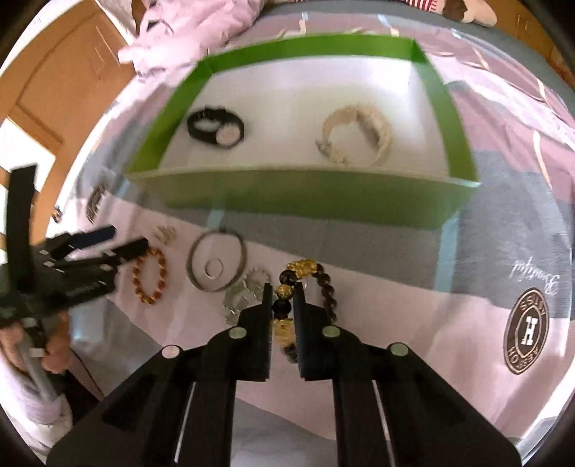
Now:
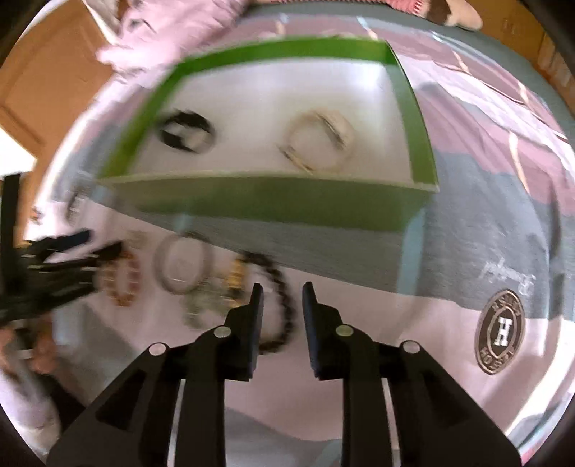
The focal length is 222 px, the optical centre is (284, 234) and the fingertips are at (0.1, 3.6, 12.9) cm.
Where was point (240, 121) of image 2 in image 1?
[272, 117]
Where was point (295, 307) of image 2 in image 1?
[337, 305]
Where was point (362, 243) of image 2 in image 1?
[400, 239]
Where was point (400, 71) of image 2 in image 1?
[429, 68]
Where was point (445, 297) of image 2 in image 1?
[478, 295]
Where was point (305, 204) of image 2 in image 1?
[345, 199]
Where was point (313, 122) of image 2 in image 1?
[347, 118]
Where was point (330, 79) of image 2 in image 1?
[360, 76]
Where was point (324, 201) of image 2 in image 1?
[364, 196]
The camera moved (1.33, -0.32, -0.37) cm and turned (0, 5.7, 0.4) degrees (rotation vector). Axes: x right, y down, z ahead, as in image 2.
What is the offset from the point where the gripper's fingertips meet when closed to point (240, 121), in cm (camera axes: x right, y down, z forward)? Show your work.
Match in image 1: (272, 117)
Lens distortion: too large to triangulate
Depth ≈ 23.5 cm
Right of the camera ≈ -5.2 cm
Down from the camera ≈ -13.3 cm
From the fingertips = (right, down, depth) - fingertips = (-5.2, -13.3, 23.5) - (0.1, 3.6, 12.9) = (-5.3, -16.9, 10.6) cm
Between the fingers? no
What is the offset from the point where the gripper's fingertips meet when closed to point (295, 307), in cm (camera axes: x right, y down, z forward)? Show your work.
Match in image 1: (337, 305)
Lens distortion: too large to triangulate
Depth ≈ 16.3 cm
Right of the camera ≈ 0.8 cm
Down from the camera ≈ 5.6 cm
From the fingertips = (right, down, depth) - fingertips = (0.8, 5.6, 16.3) - (0.1, 3.6, 12.9) = (0.7, 2.0, 3.4) cm
Between the fingers? no
